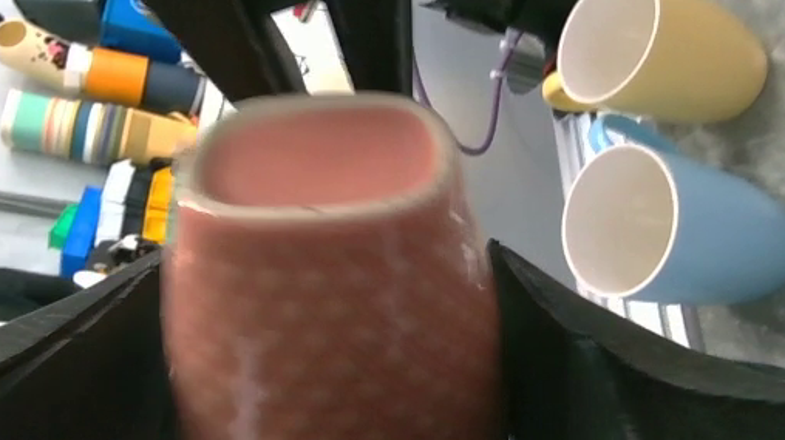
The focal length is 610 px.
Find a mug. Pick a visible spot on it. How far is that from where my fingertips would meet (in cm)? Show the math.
Where the fingertips would meet: at (334, 254), depth ≈ 14.9 cm
Mug: at (638, 247), depth ≈ 34.2 cm
Forward = object depth − fingertip depth = 34.2 − 14.9 = 19.3 cm
Right of the fingertips ≈ 16.6 cm
Down from the fingertips ≈ 2.1 cm
Total distance = √(forward² + right² + down²) = √(19.3² + 16.6² + 2.1²) = 25.5 cm
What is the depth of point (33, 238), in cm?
244.4
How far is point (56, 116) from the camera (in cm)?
246.4
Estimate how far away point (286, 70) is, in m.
0.13
